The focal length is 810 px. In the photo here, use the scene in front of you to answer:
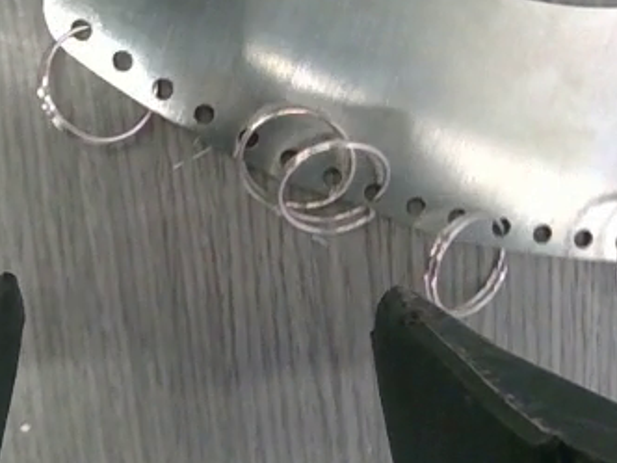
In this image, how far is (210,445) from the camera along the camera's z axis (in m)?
0.180

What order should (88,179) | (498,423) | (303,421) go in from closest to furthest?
(498,423)
(88,179)
(303,421)

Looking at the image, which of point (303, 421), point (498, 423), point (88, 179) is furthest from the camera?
point (303, 421)

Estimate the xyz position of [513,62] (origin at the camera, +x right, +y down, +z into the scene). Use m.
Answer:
(0.041, -0.035, 0.170)

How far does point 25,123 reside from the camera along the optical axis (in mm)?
154

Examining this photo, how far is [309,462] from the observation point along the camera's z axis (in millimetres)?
186

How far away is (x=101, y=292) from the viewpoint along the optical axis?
166 millimetres

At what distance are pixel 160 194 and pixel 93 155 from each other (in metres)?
0.016

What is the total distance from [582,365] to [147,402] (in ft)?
0.324

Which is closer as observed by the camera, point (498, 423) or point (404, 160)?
point (498, 423)

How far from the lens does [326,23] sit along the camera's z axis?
161 millimetres

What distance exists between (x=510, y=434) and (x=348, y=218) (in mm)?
91

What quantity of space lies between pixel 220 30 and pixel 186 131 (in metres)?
0.021

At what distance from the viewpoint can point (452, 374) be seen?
0.105 metres

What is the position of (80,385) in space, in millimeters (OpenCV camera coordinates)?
(-50, 33, 170)

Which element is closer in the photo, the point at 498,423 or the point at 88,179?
the point at 498,423

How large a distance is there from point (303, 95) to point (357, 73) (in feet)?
0.039

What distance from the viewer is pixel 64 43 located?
15.0 cm

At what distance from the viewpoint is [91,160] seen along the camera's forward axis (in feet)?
0.521

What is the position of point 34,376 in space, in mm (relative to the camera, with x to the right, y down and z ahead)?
(-59, 31, 168)

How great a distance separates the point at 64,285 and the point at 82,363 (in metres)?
0.018

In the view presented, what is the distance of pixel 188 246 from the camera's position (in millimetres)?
167

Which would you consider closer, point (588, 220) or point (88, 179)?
point (88, 179)
